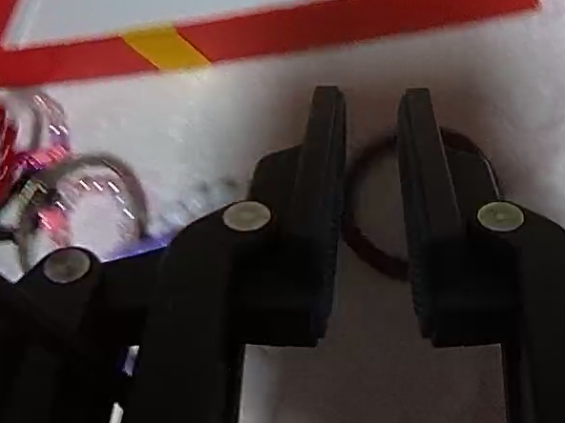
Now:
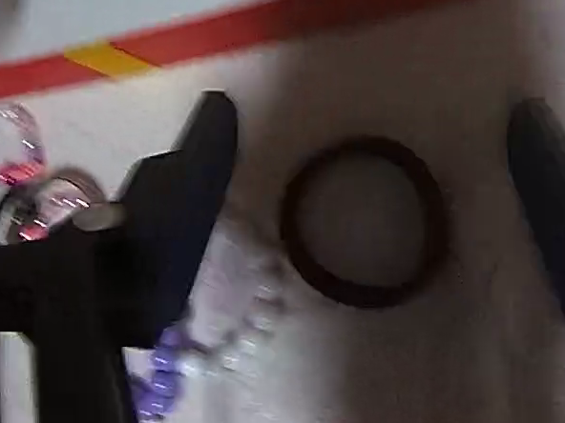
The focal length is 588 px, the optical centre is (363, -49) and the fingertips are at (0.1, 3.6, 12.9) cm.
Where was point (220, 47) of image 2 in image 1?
[276, 46]
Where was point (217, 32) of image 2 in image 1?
[273, 31]
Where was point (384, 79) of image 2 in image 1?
[439, 80]
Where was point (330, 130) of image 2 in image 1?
[383, 124]
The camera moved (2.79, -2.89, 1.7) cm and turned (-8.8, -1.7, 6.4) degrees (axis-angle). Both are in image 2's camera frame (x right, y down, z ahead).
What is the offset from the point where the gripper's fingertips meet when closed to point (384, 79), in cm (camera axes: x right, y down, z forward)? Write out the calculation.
Match in image 1: (439, 80)
Lens distortion: small
With the camera's turn undone = (439, 80) rotated by (8.8, 1.7, -6.4) degrees = (464, -22)
Disparity in y = -22 − 79 = -101 px
Pixels from centre = -22 − (-49) = 27 px
Depth = (focal length × move down − pixels from centre × move ahead) ÷ disparity = (588 × (-2.89) − 27 × 1.7) ÷ (-101) = (-1699.32 − 45.9) ÷ (-101) = -1745.22 ÷ (-101) = 17.3 cm
Right of the camera = (x − centre x) × depth ÷ focal length = (384 − 363) × 17.3 ÷ 588 = 0.6 cm
Down from the camera = (y − centre y) × depth ÷ focal length = (79 − (-49)) × 17.3 ÷ 588 = 3.8 cm
Offset = (right, down, depth) − fingertips = (0.6, 3.8, 17.3) − (0.1, 3.6, 12.9) = (0.5, 0.2, 4.4) cm
Would the fingertips close on that exact spot? no
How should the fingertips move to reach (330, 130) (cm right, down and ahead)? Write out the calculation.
Match in image 1: (383, 124)
Lens distortion: small
With the camera's turn undone = (383, 124) rotated by (8.8, 1.7, -6.4) degrees = (413, 26)
Disparity in y = 26 − 130 = -104 px
Pixels from centre = 26 − (-49) = 75 px
Depth = (focal length × move down − pixels from centre × move ahead) ÷ disparity = (588 × (-2.89) − 75 × 1.7) ÷ (-104) = (-1699.32 − 127.5) ÷ (-104) = -1826.82 ÷ (-104) = 17.6 cm
Right of the camera = (x − centre x) × depth ÷ focal length = (330 − 363) × 17.6 ÷ 588 = -1.0 cm
Down from the camera = (y − centre y) × depth ÷ focal length = (130 − (-49)) × 17.6 ÷ 588 = 5.4 cm
Offset = (right, down, depth) − fingertips = (-1.0, 5.4, 17.6) − (0.1, 3.6, 12.9) = (-1.1, 1.8, 4.7) cm
Would the fingertips close on that exact spot? no
